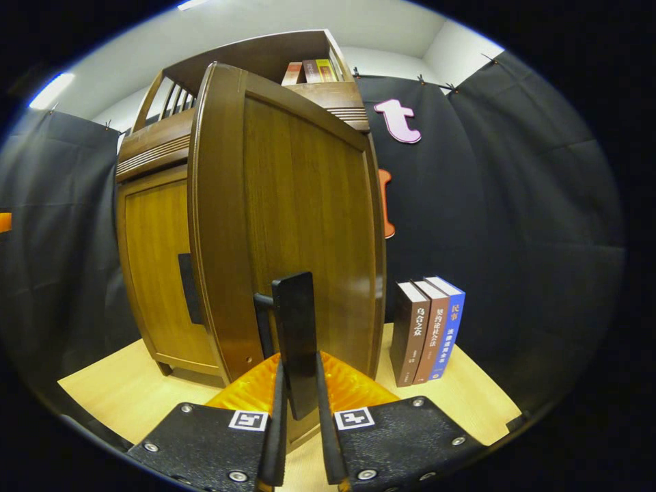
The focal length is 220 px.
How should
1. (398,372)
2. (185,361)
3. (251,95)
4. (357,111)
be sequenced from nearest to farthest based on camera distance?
(251,95)
(357,111)
(185,361)
(398,372)

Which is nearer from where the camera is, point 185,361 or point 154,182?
point 154,182

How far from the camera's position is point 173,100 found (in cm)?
55.3

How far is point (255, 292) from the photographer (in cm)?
15.6

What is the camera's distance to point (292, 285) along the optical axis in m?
0.12

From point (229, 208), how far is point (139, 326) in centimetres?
52.6

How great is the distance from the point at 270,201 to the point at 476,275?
3.458ft

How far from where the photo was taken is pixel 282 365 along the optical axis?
0.379 feet

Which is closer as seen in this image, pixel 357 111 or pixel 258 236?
pixel 258 236

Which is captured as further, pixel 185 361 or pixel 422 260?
pixel 422 260

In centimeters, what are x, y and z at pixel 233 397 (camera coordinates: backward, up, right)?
(-7.5, -8.4, -4.2)

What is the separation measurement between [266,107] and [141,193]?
1.278 feet

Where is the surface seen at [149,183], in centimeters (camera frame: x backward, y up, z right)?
(-33.6, 16.0, -37.5)

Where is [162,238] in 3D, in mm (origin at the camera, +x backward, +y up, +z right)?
(-354, 19, -335)

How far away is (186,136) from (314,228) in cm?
37.5

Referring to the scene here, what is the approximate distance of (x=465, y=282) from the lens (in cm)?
87.9

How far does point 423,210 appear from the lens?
0.88 metres

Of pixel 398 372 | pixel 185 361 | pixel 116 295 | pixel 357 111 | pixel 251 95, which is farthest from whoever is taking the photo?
pixel 116 295

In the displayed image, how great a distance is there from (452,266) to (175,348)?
1.08 m

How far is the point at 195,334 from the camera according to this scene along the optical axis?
14.73 inches

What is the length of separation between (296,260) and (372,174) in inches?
10.00

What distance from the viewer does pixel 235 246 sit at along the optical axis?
0.468 feet

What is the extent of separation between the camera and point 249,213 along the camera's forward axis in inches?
6.04
